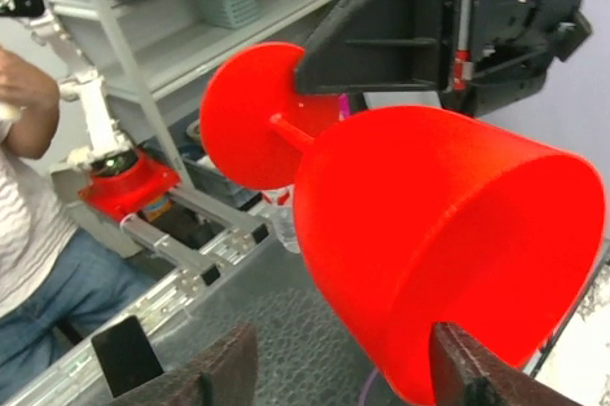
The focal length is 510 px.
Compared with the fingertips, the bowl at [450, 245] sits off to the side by four centimetres to the right.
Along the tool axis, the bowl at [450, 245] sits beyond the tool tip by four centimetres.
